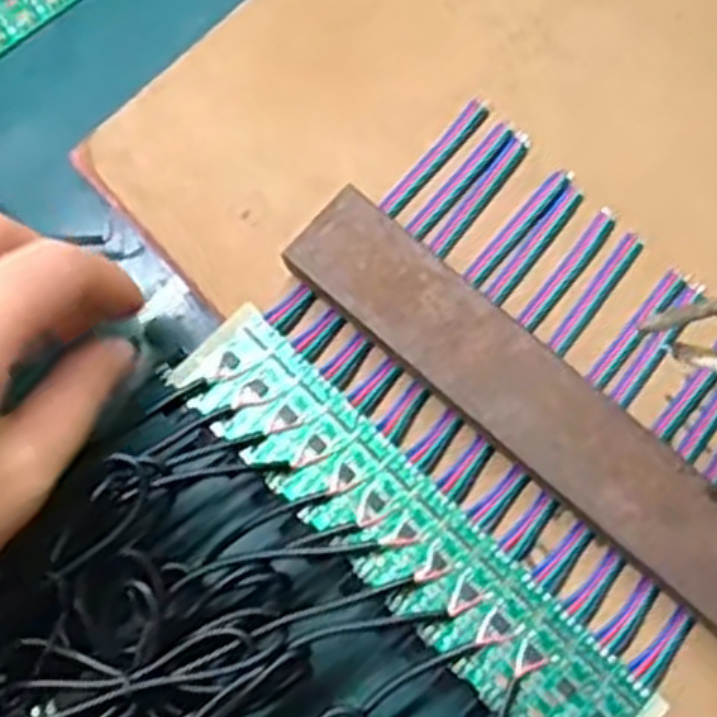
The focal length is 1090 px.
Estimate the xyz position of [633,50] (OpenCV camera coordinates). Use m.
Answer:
(0.088, -0.098, 0.334)

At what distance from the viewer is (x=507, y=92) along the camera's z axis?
337 mm

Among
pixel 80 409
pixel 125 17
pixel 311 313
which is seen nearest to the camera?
pixel 80 409

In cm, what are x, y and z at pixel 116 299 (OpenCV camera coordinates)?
(-6.7, -1.7, 31.0)

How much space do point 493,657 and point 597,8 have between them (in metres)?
0.202

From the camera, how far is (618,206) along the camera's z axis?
327 mm

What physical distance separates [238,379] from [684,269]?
0.454 ft

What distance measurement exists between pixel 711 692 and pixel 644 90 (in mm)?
178

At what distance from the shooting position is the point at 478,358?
306 millimetres

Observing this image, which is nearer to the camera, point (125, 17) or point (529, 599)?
point (529, 599)

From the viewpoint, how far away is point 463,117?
337 millimetres

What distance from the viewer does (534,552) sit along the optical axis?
1.020 feet

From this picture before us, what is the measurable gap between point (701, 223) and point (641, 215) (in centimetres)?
1.9

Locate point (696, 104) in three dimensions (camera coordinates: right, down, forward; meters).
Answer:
(0.107, -0.080, 0.331)

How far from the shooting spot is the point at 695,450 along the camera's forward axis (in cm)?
31.3

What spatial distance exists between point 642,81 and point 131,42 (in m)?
0.174

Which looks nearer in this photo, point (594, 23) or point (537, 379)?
point (537, 379)

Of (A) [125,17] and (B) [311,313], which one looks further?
(A) [125,17]

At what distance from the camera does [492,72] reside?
33.9 cm

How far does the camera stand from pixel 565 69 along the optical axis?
1.105 ft

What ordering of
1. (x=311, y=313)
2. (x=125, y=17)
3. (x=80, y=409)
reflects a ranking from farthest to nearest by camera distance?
(x=125, y=17)
(x=311, y=313)
(x=80, y=409)

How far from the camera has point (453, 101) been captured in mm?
340

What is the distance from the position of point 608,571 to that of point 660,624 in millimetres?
20
